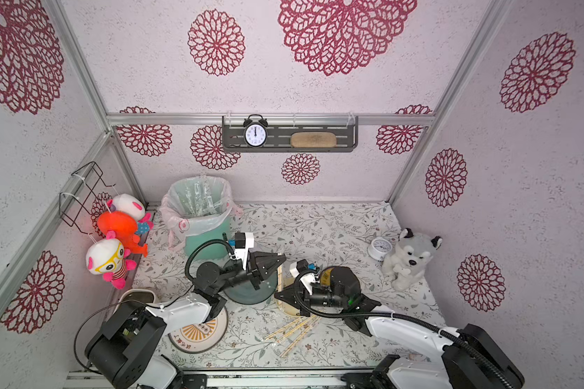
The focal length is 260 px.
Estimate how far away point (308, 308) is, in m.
0.575
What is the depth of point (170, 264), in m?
1.030
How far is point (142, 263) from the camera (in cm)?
103.7
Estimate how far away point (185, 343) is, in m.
0.831
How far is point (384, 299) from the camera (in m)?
0.935
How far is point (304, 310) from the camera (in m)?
0.691
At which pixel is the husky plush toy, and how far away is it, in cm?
(407, 263), 85.6 cm
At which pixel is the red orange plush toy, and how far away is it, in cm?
(130, 239), 98.2 cm
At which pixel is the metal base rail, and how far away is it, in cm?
(376, 387), 68.0 cm
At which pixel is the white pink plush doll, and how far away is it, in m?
(144, 220), 1.044 m
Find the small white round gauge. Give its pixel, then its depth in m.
(379, 247), 1.031 m
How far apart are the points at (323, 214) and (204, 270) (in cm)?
74.2
